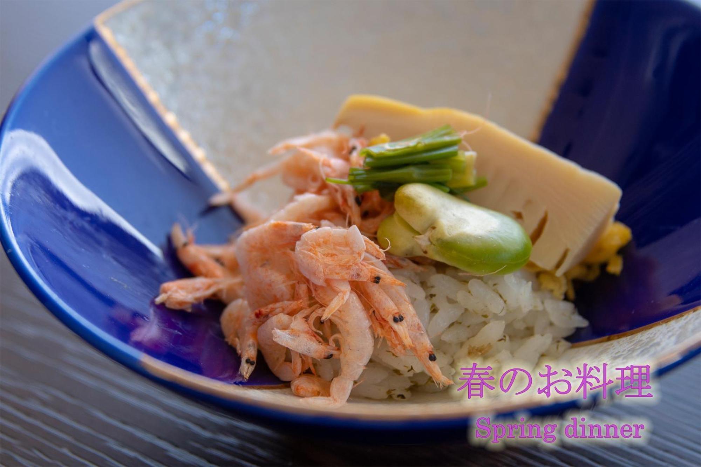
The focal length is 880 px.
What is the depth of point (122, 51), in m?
0.183
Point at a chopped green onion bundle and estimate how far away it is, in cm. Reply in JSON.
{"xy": [415, 164], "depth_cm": 15.0}
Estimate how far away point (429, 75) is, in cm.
20.2
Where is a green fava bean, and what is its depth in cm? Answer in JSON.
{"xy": [453, 232], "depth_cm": 13.8}
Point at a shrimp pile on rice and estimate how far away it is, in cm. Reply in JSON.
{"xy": [307, 277], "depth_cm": 13.9}
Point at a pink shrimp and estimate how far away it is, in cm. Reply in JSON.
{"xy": [415, 331], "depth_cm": 13.5}
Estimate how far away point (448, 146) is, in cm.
15.2
